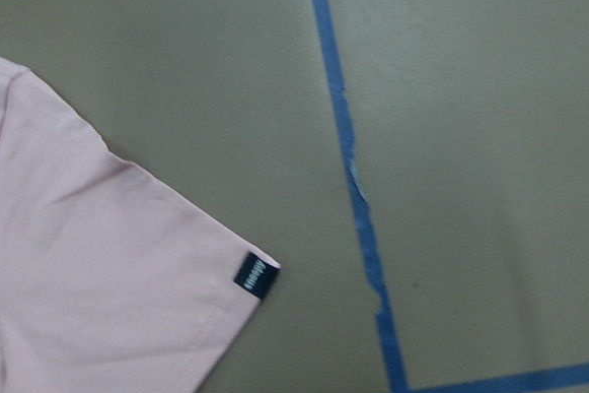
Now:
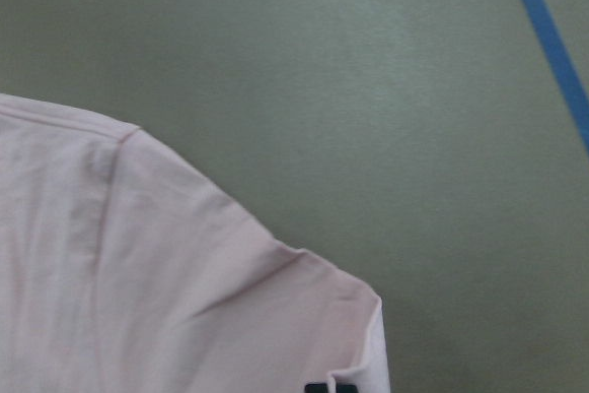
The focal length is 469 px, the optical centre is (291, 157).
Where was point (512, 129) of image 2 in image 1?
[287, 81]
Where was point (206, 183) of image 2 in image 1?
[70, 110]
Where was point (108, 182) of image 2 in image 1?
[3, 107]
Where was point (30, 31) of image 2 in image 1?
out of view
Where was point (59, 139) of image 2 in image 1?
out of view
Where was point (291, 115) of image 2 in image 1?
[136, 64]
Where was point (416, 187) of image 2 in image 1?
[214, 120]
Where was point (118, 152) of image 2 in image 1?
[9, 86]
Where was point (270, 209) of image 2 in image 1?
[114, 131]
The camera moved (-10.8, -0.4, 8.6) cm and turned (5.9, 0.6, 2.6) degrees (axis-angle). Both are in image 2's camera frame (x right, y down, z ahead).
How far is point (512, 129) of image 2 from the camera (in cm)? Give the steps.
In image 1: (287, 81)
Lens distortion: small
Corrected for the turn = (287, 81) rotated by (-5.9, -0.6, -2.6) degrees = (280, 130)
Shift in x = 280 - 512 = -232 px
Pixels from centre = 280 - 291 = -11 px
Depth = (focal length × move right - pixels from centre × move ahead) / shift = (469 × (-10.8) - (-11) × 8.6) / (-232) = (-5065.2 - (-94.6)) / (-232) = -4970.6 / (-232) = 21.4 cm
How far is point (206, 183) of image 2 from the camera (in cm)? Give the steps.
In image 1: (70, 110)
Lens distortion: small
Corrected for the turn = (70, 110) rotated by (-5.9, -0.6, -2.6) degrees = (64, 169)
Shift in x = 64 - 206 = -142 px
Pixels from centre = 64 - 291 = -227 px
Depth = (focal length × move right - pixels from centre × move ahead) / shift = (469 × (-10.8) - (-227) × 8.6) / (-142) = (-5065.2 - (-1952.2)) / (-142) = -3113 / (-142) = 21.9 cm
